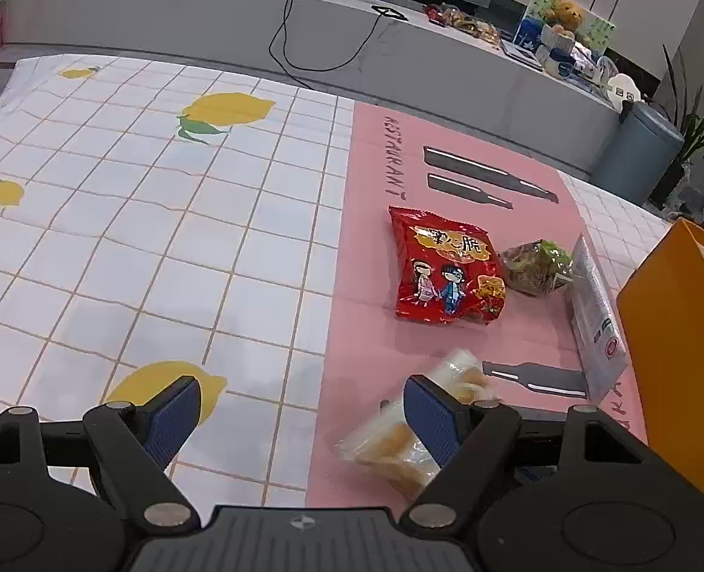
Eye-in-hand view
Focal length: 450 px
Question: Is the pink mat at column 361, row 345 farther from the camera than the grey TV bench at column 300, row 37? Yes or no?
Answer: no

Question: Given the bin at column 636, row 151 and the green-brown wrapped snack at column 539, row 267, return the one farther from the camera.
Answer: bin

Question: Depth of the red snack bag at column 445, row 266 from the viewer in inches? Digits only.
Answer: 12.6

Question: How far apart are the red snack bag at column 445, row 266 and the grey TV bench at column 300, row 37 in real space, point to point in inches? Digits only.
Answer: 51.0

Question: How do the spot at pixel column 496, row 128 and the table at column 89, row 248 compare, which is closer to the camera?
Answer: table at column 89, row 248

